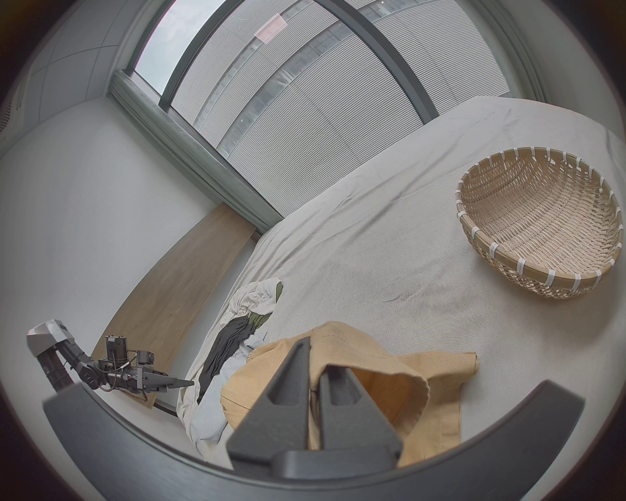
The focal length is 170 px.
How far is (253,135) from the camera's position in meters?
1.099

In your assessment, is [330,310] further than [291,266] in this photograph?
No

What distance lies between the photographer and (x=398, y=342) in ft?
0.708

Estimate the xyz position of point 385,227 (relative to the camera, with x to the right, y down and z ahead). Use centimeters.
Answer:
(19.1, -6.1, 41.4)

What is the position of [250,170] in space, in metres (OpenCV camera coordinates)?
(-0.515, -0.667, 1.284)

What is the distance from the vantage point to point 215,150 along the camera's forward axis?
1202mm

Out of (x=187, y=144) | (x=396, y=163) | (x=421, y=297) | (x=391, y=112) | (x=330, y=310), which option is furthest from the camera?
(x=187, y=144)

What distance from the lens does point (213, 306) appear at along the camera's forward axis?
3.237 feet

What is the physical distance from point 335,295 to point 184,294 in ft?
3.113

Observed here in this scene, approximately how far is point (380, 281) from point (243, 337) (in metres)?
0.425

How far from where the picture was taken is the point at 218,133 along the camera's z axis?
1.108 metres

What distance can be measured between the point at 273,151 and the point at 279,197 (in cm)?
37.9

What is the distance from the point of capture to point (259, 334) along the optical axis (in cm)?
47.2

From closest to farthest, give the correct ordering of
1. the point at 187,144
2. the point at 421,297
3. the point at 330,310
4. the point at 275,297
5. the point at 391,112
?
1. the point at 421,297
2. the point at 330,310
3. the point at 275,297
4. the point at 391,112
5. the point at 187,144

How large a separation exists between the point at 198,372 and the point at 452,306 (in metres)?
0.932

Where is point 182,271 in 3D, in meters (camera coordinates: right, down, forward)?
(-0.805, 0.129, 0.892)

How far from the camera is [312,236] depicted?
2.306ft

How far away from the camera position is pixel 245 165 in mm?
1264

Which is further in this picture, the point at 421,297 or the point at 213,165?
the point at 213,165

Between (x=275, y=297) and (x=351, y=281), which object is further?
(x=275, y=297)

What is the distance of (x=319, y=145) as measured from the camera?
108.2cm

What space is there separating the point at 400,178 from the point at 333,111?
0.805m

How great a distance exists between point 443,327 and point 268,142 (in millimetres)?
1408
